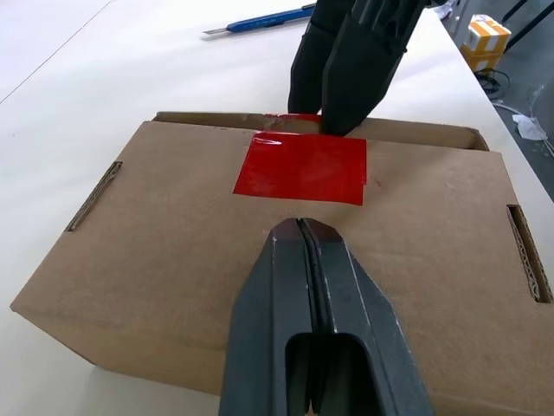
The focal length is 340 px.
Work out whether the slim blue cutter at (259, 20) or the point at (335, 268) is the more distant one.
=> the slim blue cutter at (259, 20)
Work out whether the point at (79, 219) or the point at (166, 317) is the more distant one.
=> the point at (79, 219)
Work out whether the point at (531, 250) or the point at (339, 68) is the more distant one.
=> the point at (339, 68)
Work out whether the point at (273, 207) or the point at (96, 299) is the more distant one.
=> the point at (273, 207)
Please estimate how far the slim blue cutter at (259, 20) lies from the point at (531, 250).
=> 0.362 m
